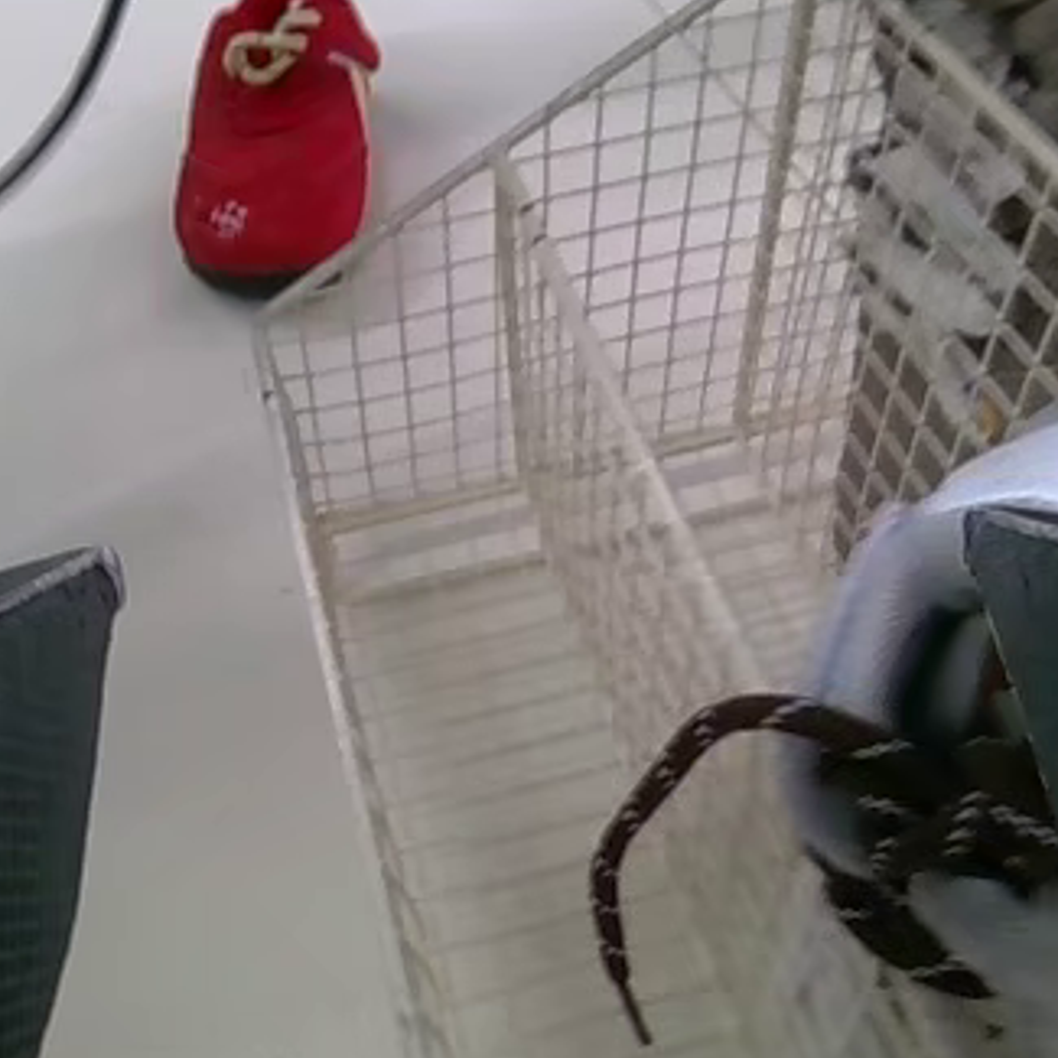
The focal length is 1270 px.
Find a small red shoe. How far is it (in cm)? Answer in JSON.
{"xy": [271, 200], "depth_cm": 46.4}
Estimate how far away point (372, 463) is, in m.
0.422
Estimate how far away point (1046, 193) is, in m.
0.213
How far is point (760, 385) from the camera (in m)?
0.414
